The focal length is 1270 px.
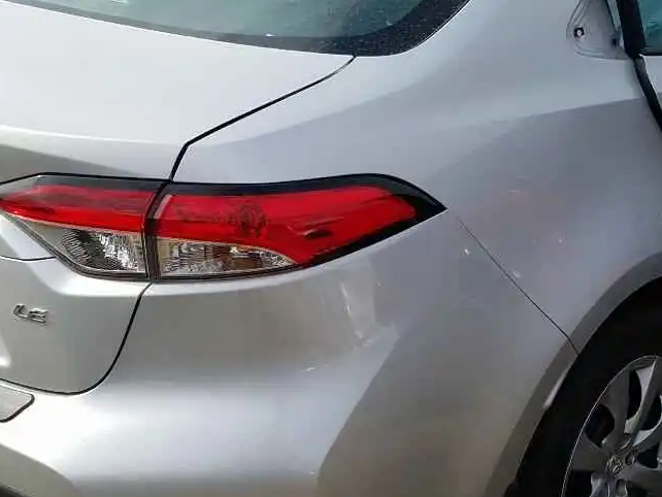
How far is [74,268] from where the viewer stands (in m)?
2.04

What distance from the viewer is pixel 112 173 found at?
6.54ft

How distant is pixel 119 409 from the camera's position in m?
2.05

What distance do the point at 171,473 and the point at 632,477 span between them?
1.19m

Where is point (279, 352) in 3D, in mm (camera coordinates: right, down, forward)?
(-80, 164, 2004)

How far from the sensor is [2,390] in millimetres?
2163

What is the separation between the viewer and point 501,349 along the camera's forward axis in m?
2.23

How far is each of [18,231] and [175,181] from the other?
30 cm

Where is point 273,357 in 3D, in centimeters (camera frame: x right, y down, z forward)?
(-9, 17, 200)

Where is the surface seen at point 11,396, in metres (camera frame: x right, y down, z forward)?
(-0.53, 0.25, 2.15)

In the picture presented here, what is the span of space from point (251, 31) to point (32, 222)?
587 millimetres

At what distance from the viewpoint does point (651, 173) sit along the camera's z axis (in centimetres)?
258

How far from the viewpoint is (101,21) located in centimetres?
251

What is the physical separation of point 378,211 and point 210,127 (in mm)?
303

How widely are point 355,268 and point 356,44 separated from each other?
0.47 metres

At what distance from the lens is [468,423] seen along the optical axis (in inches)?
86.6

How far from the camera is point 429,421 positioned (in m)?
2.14

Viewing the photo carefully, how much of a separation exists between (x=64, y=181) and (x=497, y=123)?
782mm
